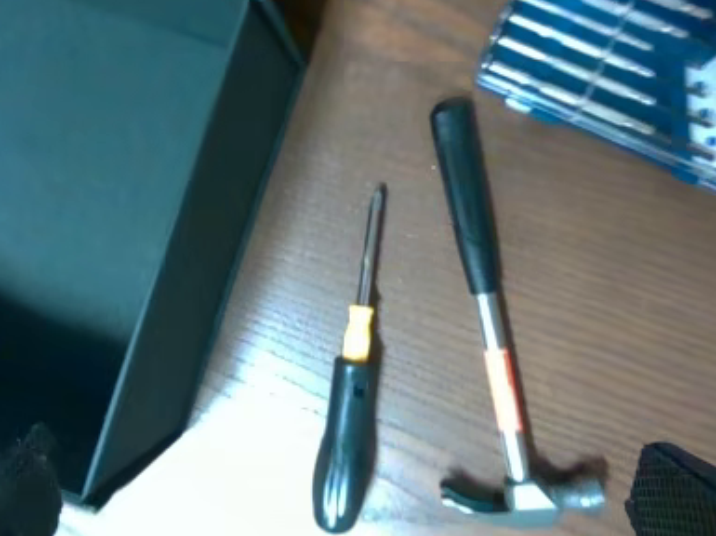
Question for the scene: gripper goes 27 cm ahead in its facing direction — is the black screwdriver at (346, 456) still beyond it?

No

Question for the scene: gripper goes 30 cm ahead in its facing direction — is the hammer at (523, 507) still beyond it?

No

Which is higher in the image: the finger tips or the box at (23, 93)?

The box at (23, 93)

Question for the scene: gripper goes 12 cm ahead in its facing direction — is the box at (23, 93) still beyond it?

Yes

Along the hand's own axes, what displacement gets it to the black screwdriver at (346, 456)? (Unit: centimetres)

0.3 cm right, 10.7 cm down, 13.1 cm forward

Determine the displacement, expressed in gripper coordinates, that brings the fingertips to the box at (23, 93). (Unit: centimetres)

15.0 cm left, 3.1 cm up, 22.0 cm forward

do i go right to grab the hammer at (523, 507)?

Yes

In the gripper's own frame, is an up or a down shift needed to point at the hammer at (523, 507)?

Down

